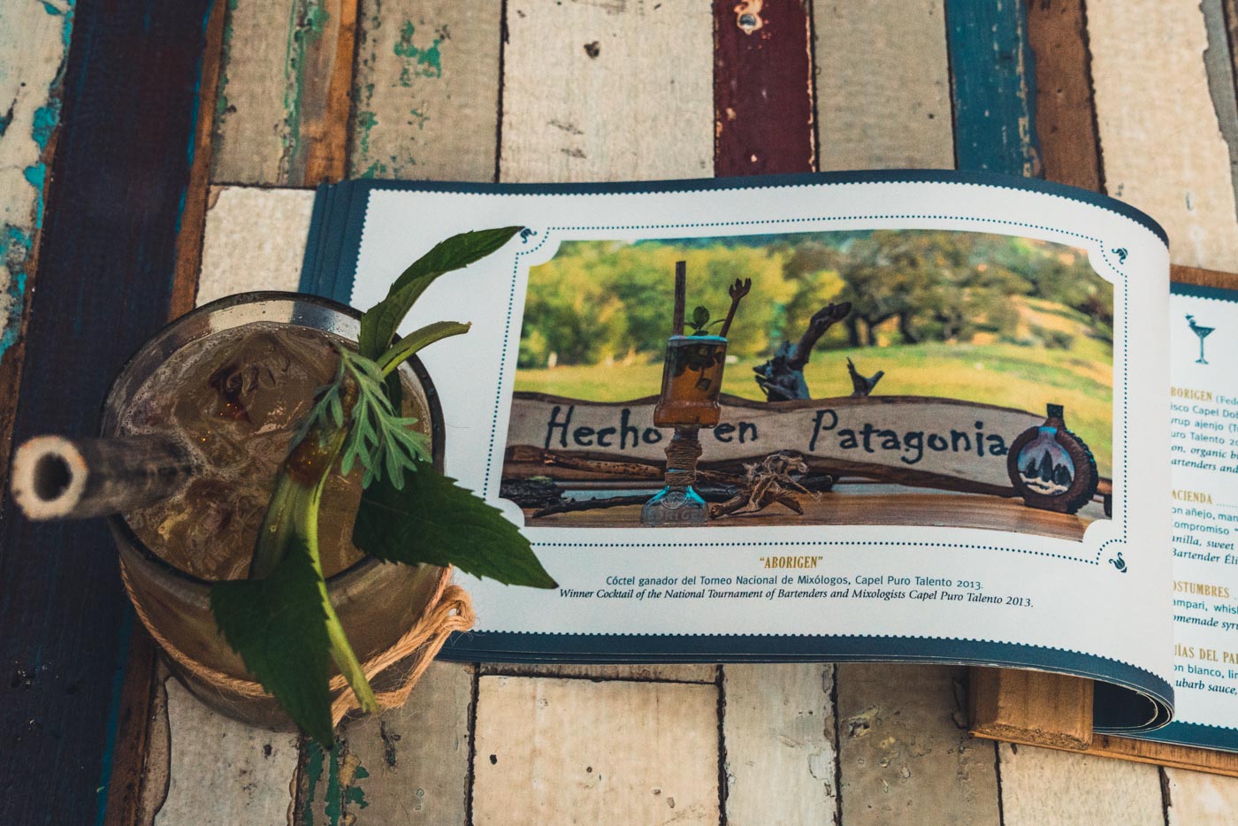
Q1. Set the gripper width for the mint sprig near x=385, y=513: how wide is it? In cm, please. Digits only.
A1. 5.9

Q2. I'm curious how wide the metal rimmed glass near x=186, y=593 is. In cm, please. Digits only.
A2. 9.5

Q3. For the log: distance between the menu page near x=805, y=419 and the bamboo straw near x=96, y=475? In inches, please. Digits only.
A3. 8.0

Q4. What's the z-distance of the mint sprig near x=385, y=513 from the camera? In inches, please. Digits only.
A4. 12.4

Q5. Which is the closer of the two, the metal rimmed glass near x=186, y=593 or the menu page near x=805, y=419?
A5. metal rimmed glass

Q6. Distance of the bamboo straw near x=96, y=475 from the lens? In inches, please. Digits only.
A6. 11.2

